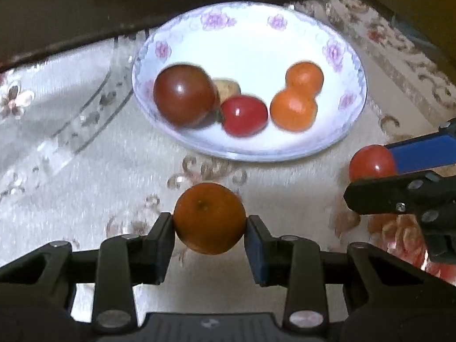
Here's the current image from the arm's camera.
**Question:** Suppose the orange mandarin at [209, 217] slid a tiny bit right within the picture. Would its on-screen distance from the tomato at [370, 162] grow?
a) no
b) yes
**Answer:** a

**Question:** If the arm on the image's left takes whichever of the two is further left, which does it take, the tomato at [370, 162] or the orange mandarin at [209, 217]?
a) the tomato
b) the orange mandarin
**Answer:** b

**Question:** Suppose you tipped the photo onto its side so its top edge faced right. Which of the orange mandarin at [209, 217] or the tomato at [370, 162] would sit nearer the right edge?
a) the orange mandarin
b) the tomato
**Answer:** b

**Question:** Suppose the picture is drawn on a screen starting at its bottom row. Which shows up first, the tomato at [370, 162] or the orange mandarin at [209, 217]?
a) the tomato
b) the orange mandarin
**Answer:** b

